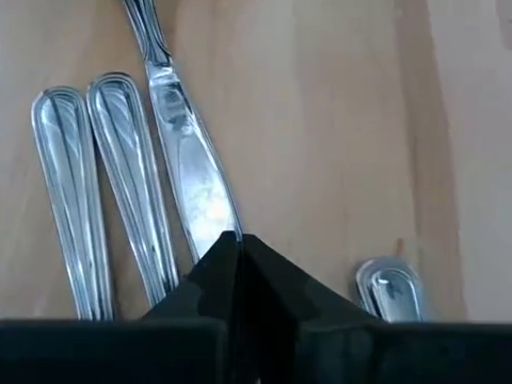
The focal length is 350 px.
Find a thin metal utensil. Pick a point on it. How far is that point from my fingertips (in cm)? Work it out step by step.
Where the fingertips would meet: pixel (241, 248), depth ≈ 10.9 cm
Thin metal utensil: pixel (63, 132), depth ≈ 12.0 cm
Forward = object depth − fingertip depth = 12.0 − 10.9 = 1.1 cm
Right of the fingertips ≈ -6.1 cm
Down from the fingertips ≈ -3.8 cm
Total distance = √(forward² + right² + down²) = √(1.1² + (-6.1)² + (-3.8)²) = 7.3 cm
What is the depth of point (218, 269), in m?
0.078
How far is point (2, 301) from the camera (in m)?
0.106
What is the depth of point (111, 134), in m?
0.120
